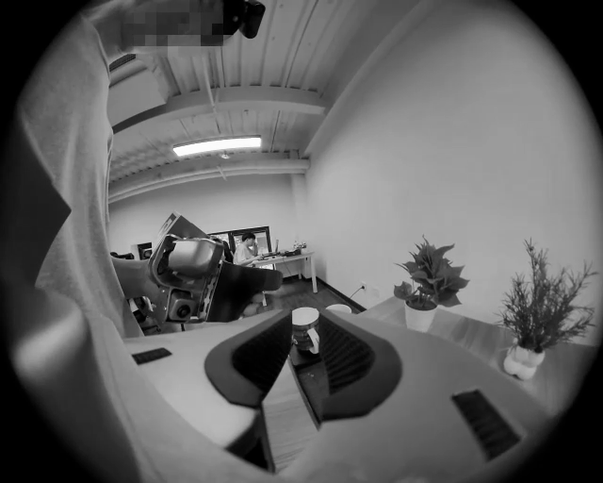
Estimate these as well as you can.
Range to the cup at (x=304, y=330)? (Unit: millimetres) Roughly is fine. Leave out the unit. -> 266
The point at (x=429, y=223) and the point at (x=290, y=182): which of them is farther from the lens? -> point at (x=290, y=182)
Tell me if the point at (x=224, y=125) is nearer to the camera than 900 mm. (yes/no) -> no
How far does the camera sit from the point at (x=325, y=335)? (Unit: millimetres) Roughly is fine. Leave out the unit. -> 94
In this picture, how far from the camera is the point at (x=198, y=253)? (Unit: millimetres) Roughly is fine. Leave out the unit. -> 97
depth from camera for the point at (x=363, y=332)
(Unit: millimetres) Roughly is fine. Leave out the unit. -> 67
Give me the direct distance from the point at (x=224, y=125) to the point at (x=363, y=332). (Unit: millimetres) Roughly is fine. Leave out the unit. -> 2790
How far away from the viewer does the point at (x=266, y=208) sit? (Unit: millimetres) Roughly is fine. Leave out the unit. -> 3243
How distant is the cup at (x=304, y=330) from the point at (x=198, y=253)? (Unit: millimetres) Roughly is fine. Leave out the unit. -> 262
